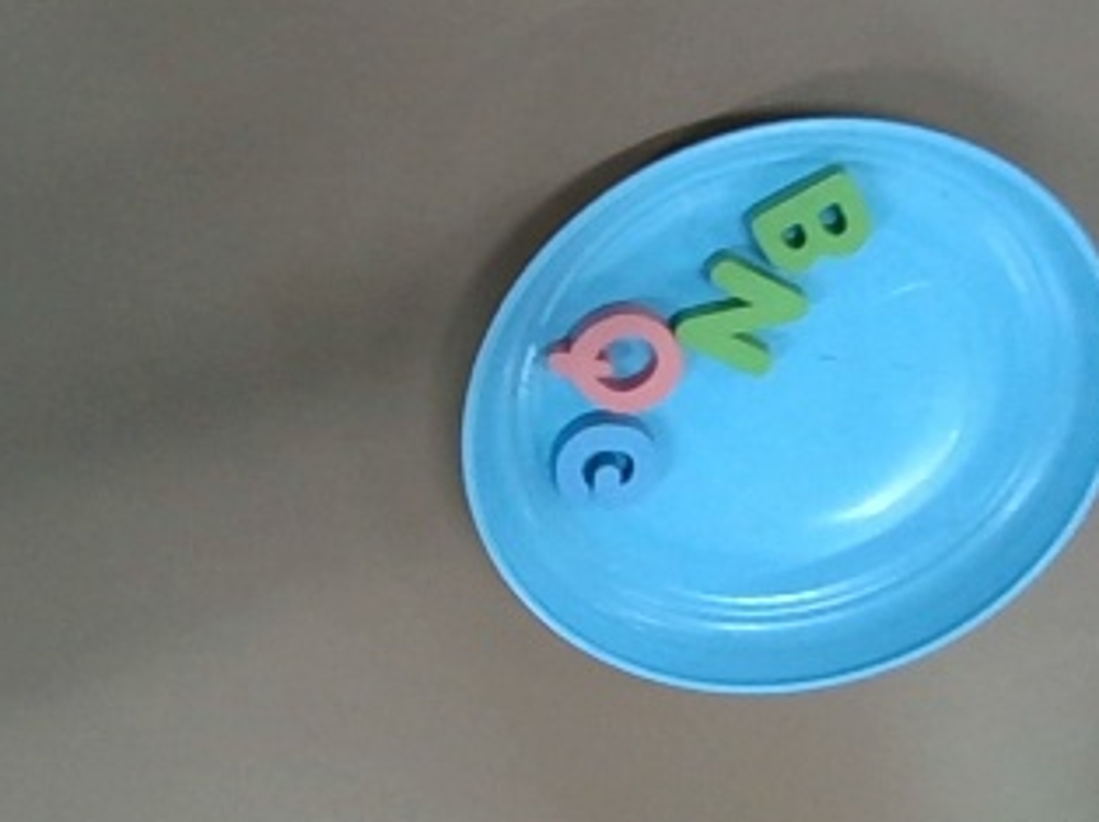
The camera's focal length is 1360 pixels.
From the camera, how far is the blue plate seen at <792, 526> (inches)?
17 inches

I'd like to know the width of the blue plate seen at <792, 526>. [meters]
0.20 meters

